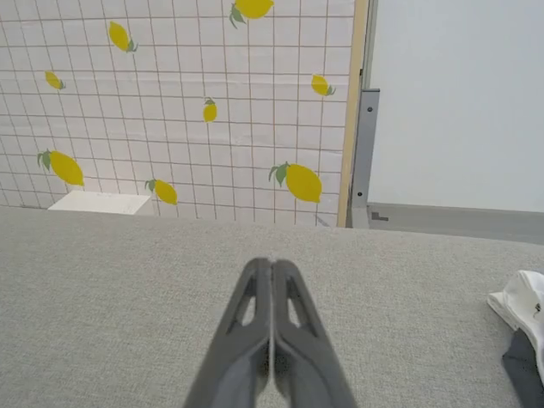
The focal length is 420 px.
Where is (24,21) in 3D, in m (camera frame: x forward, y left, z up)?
(0.848, 0.497, 0.366)

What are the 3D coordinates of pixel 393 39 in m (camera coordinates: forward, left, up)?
(0.903, -0.249, 0.336)

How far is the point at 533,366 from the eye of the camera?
0.266 m

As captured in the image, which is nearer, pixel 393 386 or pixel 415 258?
pixel 393 386

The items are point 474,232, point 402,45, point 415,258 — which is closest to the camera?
point 415,258

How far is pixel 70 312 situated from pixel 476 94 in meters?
0.901

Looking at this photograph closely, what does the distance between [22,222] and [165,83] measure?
488 mm

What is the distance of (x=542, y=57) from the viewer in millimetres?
874

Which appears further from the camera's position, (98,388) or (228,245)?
(228,245)

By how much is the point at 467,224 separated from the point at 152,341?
94.6cm

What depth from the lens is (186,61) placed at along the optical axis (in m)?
0.832

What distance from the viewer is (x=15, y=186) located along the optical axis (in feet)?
3.429

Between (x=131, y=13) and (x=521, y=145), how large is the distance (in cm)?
85.7

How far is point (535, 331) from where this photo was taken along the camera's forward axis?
27.0 cm

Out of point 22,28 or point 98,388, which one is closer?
point 98,388

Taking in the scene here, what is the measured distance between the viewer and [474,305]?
0.340 m

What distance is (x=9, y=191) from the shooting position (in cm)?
105.3

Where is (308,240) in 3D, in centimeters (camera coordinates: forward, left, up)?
(41.4, -3.6, -3.7)

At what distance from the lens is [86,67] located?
2.860ft

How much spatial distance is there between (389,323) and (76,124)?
84.9cm

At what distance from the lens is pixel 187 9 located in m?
0.791

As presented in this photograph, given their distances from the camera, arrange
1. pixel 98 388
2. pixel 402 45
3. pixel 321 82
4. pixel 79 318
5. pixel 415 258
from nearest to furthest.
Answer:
1. pixel 98 388
2. pixel 79 318
3. pixel 415 258
4. pixel 321 82
5. pixel 402 45

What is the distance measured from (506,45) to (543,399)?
0.820 m
